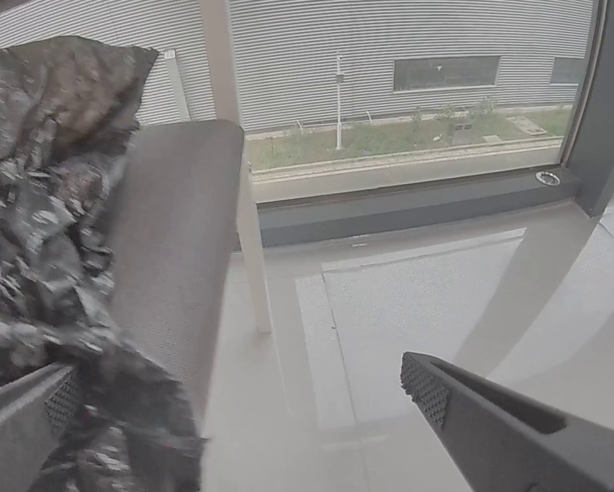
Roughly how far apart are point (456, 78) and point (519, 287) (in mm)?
411

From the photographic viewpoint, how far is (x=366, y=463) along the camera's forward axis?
1.364 ft

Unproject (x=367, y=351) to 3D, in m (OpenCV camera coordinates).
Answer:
(0.099, 0.166, 0.527)

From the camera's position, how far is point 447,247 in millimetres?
650

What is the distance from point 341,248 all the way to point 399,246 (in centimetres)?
11.7

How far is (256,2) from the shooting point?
1.416 feet

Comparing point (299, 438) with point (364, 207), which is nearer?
point (299, 438)

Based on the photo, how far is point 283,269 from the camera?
641 millimetres

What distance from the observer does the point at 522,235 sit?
2.132 ft

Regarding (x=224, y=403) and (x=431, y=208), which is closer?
(x=224, y=403)

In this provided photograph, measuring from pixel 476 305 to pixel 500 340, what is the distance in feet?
0.238

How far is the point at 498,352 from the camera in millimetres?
495

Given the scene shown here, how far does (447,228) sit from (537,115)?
0.373 metres

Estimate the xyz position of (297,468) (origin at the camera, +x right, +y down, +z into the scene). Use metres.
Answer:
(-0.002, 0.298, 0.410)

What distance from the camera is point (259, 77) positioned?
525 millimetres

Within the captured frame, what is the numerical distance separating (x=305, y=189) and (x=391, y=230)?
0.654 ft

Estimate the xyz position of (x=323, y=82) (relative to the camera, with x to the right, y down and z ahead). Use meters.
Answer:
(0.038, -0.293, 0.559)

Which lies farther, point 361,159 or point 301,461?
point 361,159

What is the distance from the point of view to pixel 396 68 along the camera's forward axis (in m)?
0.567

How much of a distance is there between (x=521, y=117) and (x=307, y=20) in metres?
0.558

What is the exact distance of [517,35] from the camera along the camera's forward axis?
21.34 inches
